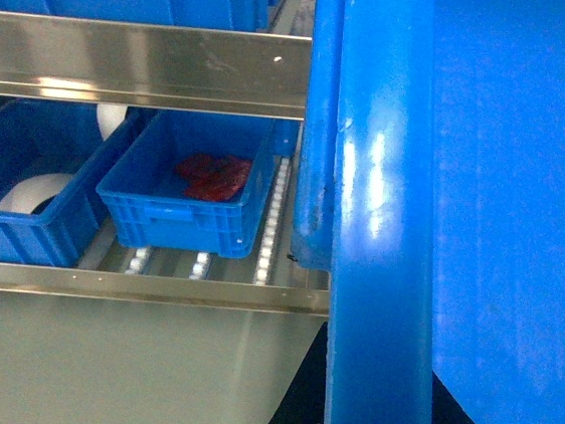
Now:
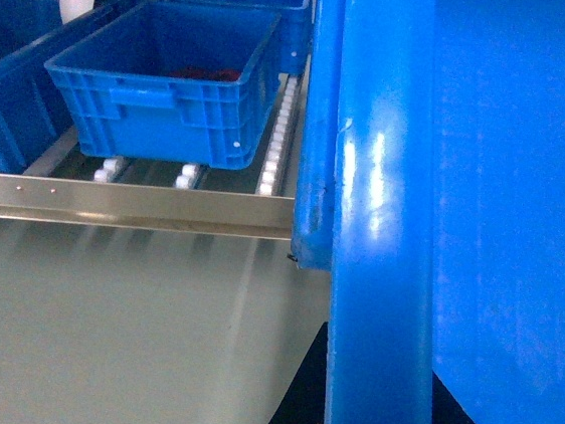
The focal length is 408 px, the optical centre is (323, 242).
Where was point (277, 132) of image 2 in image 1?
[271, 218]
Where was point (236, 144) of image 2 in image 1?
[239, 241]
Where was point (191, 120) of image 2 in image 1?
[205, 226]
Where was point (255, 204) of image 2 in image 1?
[253, 290]
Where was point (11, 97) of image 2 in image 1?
[71, 212]
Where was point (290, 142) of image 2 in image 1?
[281, 226]
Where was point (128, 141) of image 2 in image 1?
[156, 238]
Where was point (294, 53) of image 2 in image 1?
[286, 140]
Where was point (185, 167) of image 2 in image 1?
[199, 254]
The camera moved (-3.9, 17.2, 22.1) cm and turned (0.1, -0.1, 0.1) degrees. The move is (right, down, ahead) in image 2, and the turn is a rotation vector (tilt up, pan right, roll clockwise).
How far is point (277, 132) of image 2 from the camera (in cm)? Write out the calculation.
Same point in image 1: (271, 218)
Lens distortion: small
Without the rotation = (271, 218) rotated by (-0.1, 0.1, -0.1) degrees = (272, 219)
Parallax in y = 219 − 132 = 87 px
Pixels from centre = 219 − 242 = -23 px
Depth = (focal length × move down − pixels from centre × move ahead) ÷ parallax = (408 × 17.2 − (-23) × 22.1) ÷ 87 = (7017.6 − (-508.3)) ÷ 87 = 7525.9 ÷ 87 = 86.5 cm
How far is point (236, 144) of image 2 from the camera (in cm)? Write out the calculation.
Same point in image 1: (239, 241)
Lens distortion: small
Without the rotation = (239, 241) rotated by (-0.1, 0.1, -0.1) degrees = (240, 242)
Parallax in y = 242 − 144 = 98 px
Pixels from centre = 242 − 242 = 0 px
Depth = (focal length × move down − pixels from centre × move ahead) ÷ parallax = (408 × 17.2 − 0 × 22.1) ÷ 98 = (7017.6 − 0) ÷ 98 = 7017.6 ÷ 98 = 71.6 cm
